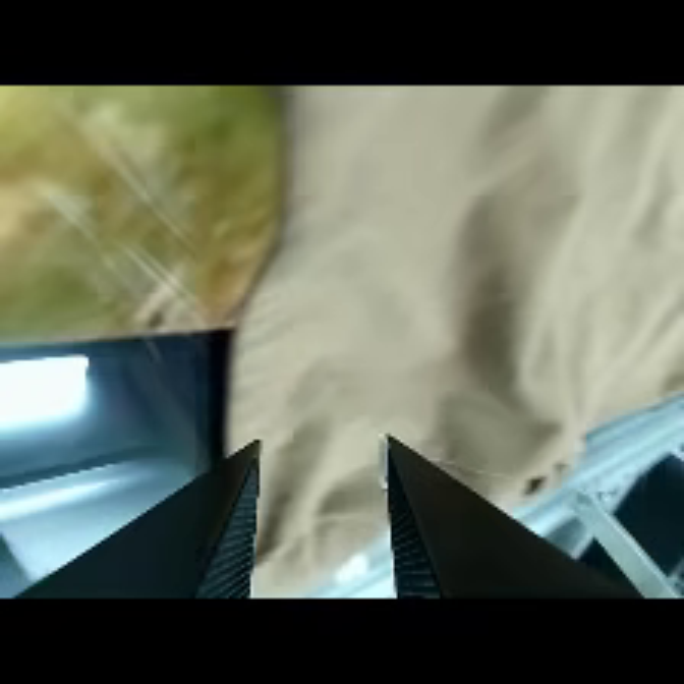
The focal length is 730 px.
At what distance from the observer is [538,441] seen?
0.955 feet

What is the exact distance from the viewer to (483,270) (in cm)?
24.8

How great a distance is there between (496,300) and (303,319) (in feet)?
0.312

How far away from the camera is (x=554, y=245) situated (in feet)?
0.871

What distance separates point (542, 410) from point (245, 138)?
18.4 cm

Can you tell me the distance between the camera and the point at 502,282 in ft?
0.858

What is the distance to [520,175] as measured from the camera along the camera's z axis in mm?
225

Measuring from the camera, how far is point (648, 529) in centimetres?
64.5

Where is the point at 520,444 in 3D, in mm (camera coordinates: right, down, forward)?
(81, 36, 293)

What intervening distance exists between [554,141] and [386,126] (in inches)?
3.04

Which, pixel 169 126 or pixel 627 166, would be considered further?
pixel 627 166

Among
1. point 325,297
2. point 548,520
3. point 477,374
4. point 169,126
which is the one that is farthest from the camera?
point 548,520

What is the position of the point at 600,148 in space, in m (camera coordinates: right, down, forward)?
(0.095, -0.069, 0.247)

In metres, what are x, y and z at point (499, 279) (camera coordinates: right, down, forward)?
(0.064, -0.026, 0.258)

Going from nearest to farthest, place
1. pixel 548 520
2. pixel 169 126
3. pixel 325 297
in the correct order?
pixel 169 126
pixel 325 297
pixel 548 520

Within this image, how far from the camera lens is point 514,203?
0.766 ft

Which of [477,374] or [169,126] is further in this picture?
[477,374]

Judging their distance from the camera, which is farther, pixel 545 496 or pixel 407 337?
pixel 545 496

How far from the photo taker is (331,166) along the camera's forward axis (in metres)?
0.171

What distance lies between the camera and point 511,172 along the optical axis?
0.726 ft

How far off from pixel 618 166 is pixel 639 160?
1.5 centimetres

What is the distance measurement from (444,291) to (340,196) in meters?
0.073

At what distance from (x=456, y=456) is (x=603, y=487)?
321 millimetres
